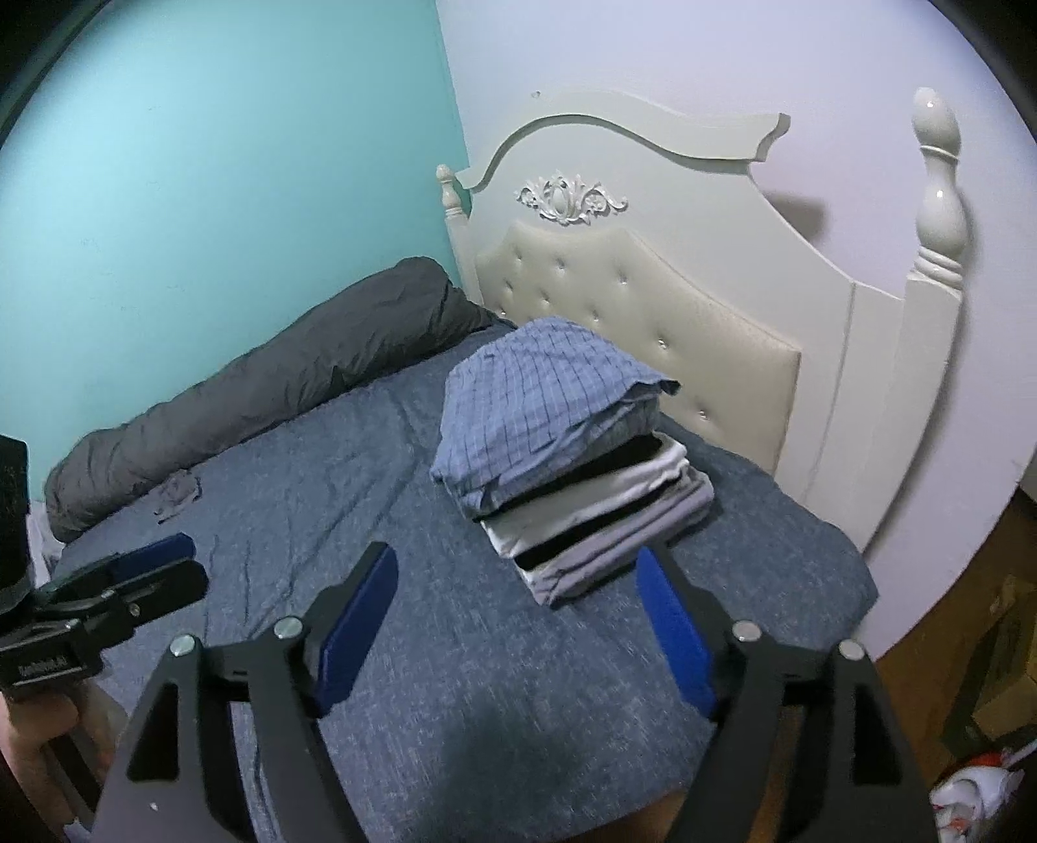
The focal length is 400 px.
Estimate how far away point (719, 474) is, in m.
0.537
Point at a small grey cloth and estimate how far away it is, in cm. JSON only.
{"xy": [584, 563], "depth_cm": 44.2}
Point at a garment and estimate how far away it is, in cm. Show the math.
Location: (542, 519)
Opposite edges: (492, 543), (685, 449)
Span in pixels = √((685 - 492)² + (543 - 449)²) = 215 px
Actual span ≈ 23.3 cm
Distance from the camera = focal length · actual span / span in pixels = 400 · 23.3 / 215 = 43.3 cm
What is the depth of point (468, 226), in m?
1.148
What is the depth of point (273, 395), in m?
0.993
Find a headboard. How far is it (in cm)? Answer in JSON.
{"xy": [621, 214], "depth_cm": 57.5}
